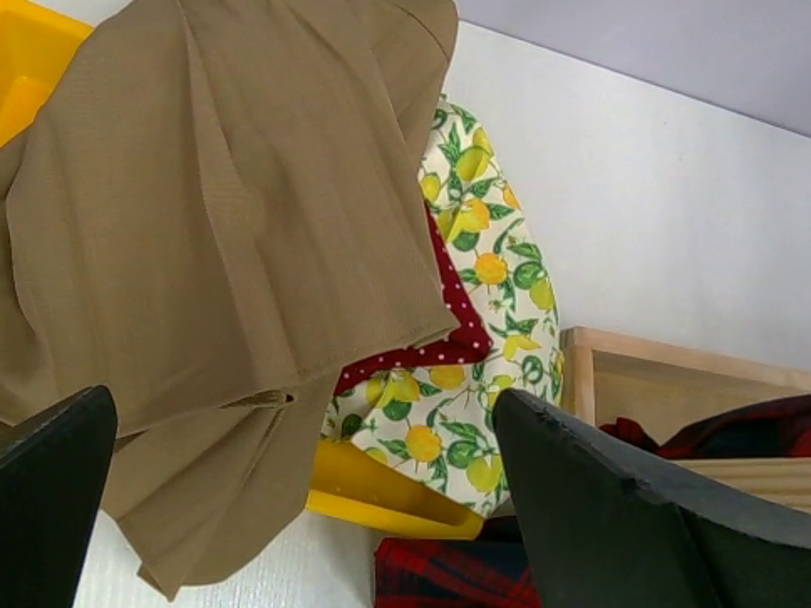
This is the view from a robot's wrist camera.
- What forward distance along the gripper's axis separates the fingertips from the lemon-print garment at <421, 419>, in centimeters?
- Roughly 13.7 cm.
- Advance the TCP 20 cm along its approach direction: would it remain short of the yellow tray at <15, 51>? Answer yes or no.
- Yes.
- How far back from the lens is the red dotted garment at <470, 344>, in centimeters?
- Roughly 38.8 cm.
- Is the separation between the tan garment at <198, 238> and the tool tip below 30 cm? Answer yes or no.
- Yes.
- The gripper must shift which way to line up with the lemon-print garment at <421, 419>, left or right?
- Right.
- How far is the red dotted garment at <470, 344> laterally from where the fingertips are, in centimeters?
- Right: 9.1 cm.
- How far laterally do the gripper fingers have to travel to be aligned with the yellow tray, in centimeters?
- Left: 18.9 cm.
